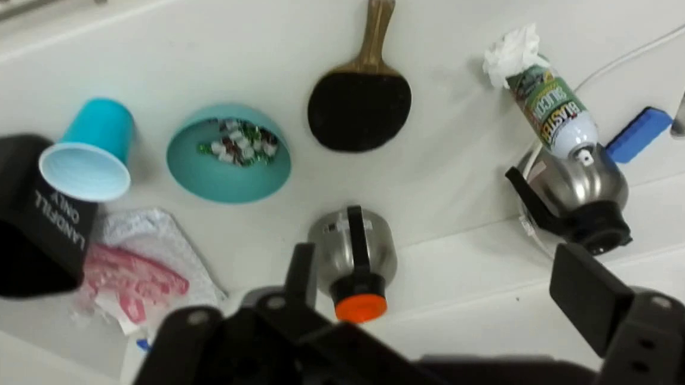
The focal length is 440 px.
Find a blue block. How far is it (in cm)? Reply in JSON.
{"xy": [648, 125], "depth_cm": 68.3}
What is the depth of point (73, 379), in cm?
83.0
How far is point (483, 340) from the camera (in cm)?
81.5
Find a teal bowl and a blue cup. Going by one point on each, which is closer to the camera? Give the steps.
Teal bowl: at (226, 183), depth ~ 66.4 cm
Blue cup: at (83, 162), depth ~ 50.0 cm
Comparison: 50.0 < 66.4
Closer: blue cup
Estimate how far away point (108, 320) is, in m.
0.928
